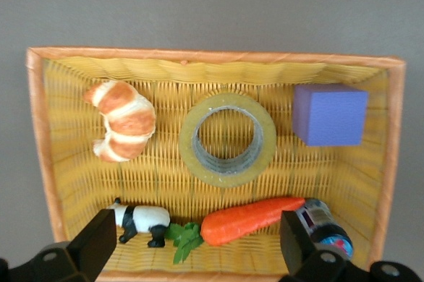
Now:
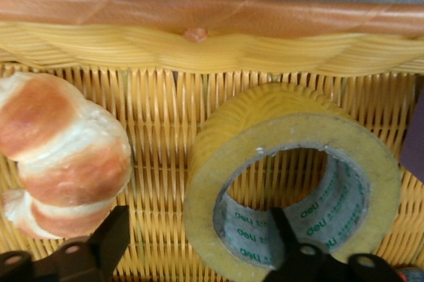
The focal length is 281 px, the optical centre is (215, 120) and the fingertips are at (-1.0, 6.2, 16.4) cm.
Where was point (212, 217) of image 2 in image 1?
[192, 143]
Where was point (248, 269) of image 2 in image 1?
[209, 174]
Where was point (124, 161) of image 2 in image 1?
[153, 119]
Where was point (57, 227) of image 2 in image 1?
[122, 149]
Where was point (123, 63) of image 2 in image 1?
[154, 78]
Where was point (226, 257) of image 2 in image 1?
[199, 166]
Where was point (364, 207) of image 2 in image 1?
[261, 139]
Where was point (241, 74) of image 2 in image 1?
[208, 84]
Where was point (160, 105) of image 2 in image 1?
[170, 99]
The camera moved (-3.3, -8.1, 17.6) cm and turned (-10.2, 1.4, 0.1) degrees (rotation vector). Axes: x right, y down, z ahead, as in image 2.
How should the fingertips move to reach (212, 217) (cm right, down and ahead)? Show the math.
Same point in image 1: (192, 143)
Lens distortion: small
Corrected for the turn = (192, 143) rotated by (10.2, -1.4, -0.1) degrees = (185, 93)
Disparity in y = 93 − 217 = -124 px
Pixels from centre = 93 − 120 = -27 px
Depth = (focal length × move down − pixels from centre × move ahead) ÷ disparity = (281 × (-8.1) − (-27) × 17.6) ÷ (-124) = (-2276.1 − (-475.2)) ÷ (-124) = -1800.9 ÷ (-124) = 14.5 cm
Right of the camera = (x − centre x) × depth ÷ focal length = (212 − 215) × 14.5 ÷ 281 = -0.2 cm
Down from the camera = (y − centre y) × depth ÷ focal length = (217 − 120) × 14.5 ÷ 281 = 5.0 cm
From the fingertips = (right, down, depth) − fingertips = (-0.2, 5.0, 14.5) − (-1.0, 6.2, 16.4) = (0.8, -1.2, -1.9) cm
Would the fingertips close on that exact spot? maybe
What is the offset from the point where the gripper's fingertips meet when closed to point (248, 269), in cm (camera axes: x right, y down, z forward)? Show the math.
Same point in image 1: (209, 174)
Lens distortion: small
Corrected for the turn = (209, 174) rotated by (10.2, -1.4, -0.1) degrees = (202, 123)
Disparity in y = 123 − 269 = -146 px
Pixels from centre = 123 − 120 = 3 px
Depth = (focal length × move down − pixels from centre × move ahead) ÷ disparity = (281 × (-8.1) − 3 × 17.6) ÷ (-146) = (-2276.1 − 52.8) ÷ (-146) = -2328.9 ÷ (-146) = 16.0 cm
Right of the camera = (x − centre x) × depth ÷ focal length = (248 − 215) × 16.0 ÷ 281 = 1.9 cm
Down from the camera = (y − centre y) × depth ÷ focal length = (269 − 120) × 16.0 ÷ 281 = 8.5 cm
From the fingertips = (right, down, depth) − fingertips = (1.9, 8.5, 16.0) − (-1.0, 6.2, 16.4) = (2.9, 2.3, -0.4) cm
Would the fingertips close on that exact spot? no
